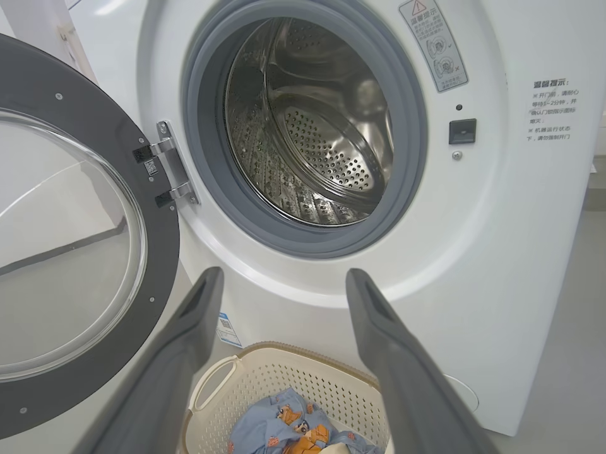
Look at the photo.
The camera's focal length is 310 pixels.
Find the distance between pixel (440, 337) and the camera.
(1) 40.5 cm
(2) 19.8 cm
(1)
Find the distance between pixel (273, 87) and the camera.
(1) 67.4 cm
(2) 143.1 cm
(1)
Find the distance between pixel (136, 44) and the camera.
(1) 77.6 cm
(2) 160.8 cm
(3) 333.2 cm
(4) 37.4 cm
(4)
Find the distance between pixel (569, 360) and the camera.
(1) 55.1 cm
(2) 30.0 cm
(1)
